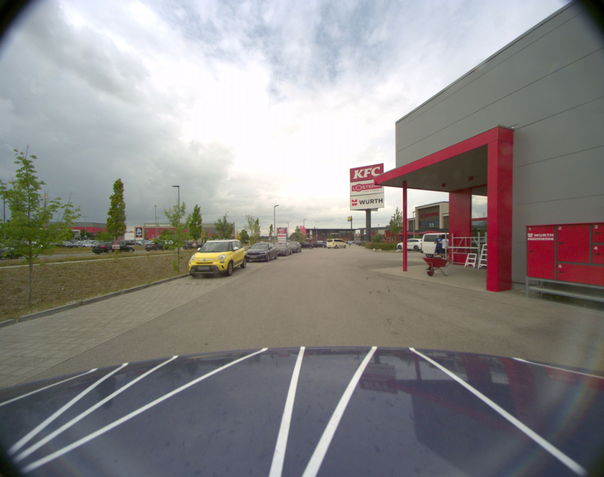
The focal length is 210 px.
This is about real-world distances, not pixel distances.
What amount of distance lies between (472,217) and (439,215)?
41.1m

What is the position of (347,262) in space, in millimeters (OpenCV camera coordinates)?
(3160, 1541, 15269)

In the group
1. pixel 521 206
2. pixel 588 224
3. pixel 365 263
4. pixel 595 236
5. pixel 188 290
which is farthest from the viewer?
pixel 365 263

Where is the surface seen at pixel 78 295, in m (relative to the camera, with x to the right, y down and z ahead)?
(-11.18, 2.74, 10.54)

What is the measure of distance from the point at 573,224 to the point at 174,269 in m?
18.8

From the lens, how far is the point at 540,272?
15.4ft

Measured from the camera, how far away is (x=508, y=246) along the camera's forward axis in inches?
222

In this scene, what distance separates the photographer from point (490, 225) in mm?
5588

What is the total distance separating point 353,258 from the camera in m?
19.1

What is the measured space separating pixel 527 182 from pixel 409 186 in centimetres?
476

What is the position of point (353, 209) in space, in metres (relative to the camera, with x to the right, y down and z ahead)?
(12.58, -7.88, 52.98)

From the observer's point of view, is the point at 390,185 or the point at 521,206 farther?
the point at 390,185

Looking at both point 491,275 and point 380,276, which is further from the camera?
point 380,276

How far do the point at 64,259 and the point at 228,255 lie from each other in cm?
1722

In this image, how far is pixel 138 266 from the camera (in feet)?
52.5

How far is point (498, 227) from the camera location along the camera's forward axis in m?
5.49

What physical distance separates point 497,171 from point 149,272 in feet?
65.4

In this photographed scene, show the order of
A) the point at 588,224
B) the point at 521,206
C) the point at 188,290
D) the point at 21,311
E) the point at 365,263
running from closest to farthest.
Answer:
the point at 588,224 < the point at 521,206 < the point at 188,290 < the point at 21,311 < the point at 365,263

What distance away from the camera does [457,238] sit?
37.0 ft

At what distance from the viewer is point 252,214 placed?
29.2 meters

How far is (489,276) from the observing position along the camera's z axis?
5577 mm

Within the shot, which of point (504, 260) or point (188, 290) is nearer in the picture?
point (504, 260)

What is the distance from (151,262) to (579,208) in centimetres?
2253
